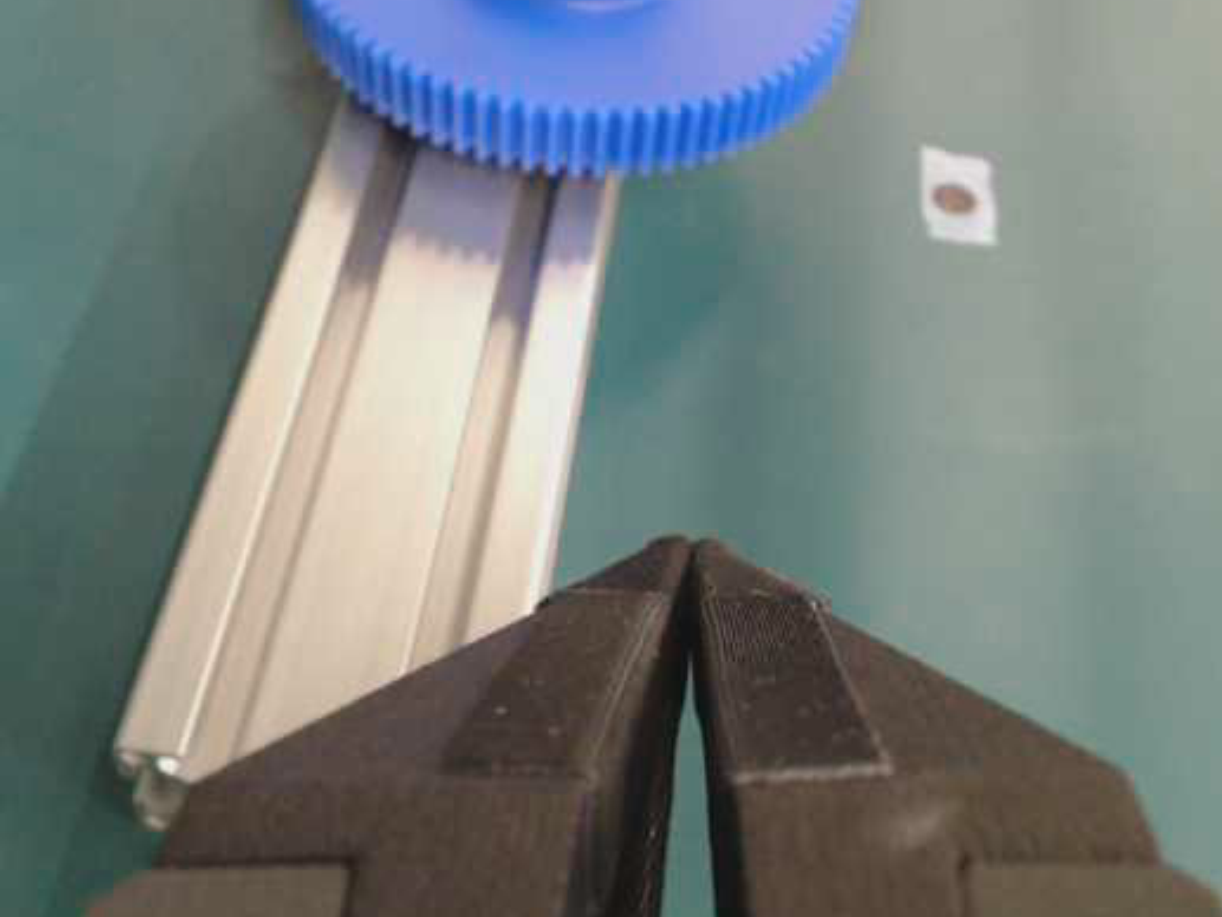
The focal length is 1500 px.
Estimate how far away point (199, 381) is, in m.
0.325
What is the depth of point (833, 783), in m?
0.095
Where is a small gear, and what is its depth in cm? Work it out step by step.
Location: (537, 67)
Edge pixels: (332, 69), (837, 69)
Size in the image = 837 - 332 = 505 px
Actual size ≈ 11.3 cm
Distance from the camera = focal length × actual size / size in the image = 1500 × 11.3 / 505 = 33.6 cm
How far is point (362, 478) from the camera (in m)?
0.290
